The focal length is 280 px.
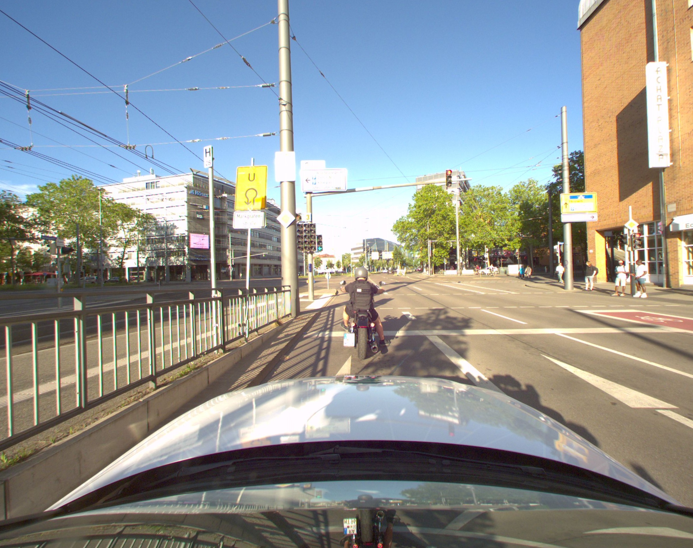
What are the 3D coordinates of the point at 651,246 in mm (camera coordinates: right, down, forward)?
(18450, -1605, 16474)

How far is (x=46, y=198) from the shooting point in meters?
50.1

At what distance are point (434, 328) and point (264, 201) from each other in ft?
16.3

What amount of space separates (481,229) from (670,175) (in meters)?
45.1

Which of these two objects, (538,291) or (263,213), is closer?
(263,213)

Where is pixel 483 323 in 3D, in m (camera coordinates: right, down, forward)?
(3.77, 1.34, 7.66)

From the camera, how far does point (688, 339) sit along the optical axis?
5674 millimetres

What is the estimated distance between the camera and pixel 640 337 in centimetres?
589

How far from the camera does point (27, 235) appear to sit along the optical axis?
41301 mm

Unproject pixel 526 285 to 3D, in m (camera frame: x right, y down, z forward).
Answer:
(14.78, 0.91, 22.74)

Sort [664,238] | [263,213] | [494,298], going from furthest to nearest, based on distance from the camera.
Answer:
1. [664,238]
2. [494,298]
3. [263,213]

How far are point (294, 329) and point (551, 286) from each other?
19936 millimetres

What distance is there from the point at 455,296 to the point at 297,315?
32.1ft

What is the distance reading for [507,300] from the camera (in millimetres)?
13168

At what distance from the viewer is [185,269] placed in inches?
2589

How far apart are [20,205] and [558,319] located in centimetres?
6125

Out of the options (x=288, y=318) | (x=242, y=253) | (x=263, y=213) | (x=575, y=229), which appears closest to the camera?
(x=263, y=213)

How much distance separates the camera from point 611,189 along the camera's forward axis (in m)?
18.8

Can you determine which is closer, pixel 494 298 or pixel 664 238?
pixel 494 298

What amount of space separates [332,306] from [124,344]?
7570mm

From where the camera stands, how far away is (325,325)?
7879 mm

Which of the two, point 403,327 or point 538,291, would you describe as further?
point 538,291

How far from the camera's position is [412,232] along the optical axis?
6105 cm
